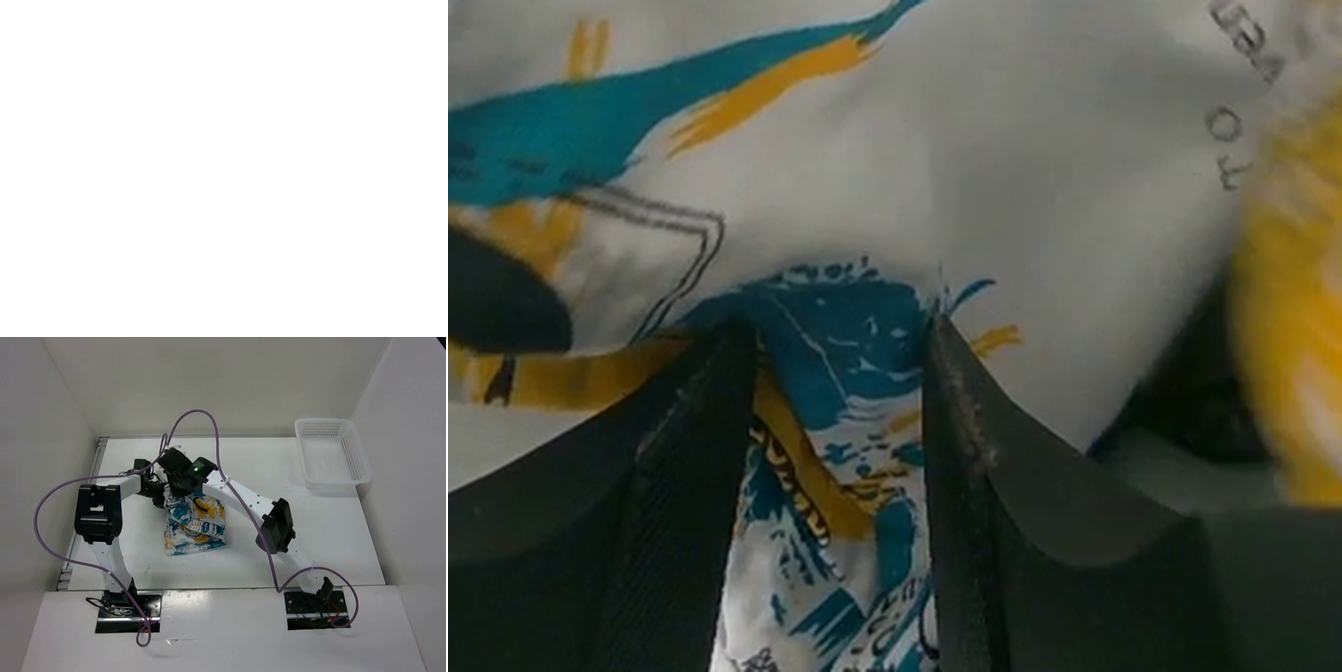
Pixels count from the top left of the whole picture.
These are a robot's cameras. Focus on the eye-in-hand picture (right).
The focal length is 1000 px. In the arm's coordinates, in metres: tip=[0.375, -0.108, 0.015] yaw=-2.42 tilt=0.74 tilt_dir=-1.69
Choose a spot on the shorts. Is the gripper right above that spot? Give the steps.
Shorts: at (821, 113)
Going straight down, the gripper lands at: (827, 333)
Offset right in the image ≈ -0.002 m
Offset up in the image ≈ 0.035 m
Image right, in the arm's axes = (cos(yaw), sin(yaw)) = (cos(-2.42), sin(-2.42)) = (-0.751, -0.661)
Image up, in the arm's axes = (-sin(yaw), cos(yaw)) = (0.661, -0.751)
Move = offset right × image right + offset up × image up = -0.002 × (-0.751, -0.661) + 0.035 × (0.661, -0.751) = (0.025, -0.025) m
Target = tip + move = (0.375, -0.108) + (0.025, -0.025) = (0.400, -0.133) m
Length of the move = √(0.025² + (-0.025)²) = 0.035 m
Lined up (within 0.02 m)? 0.035 ≥ 0.02, so no
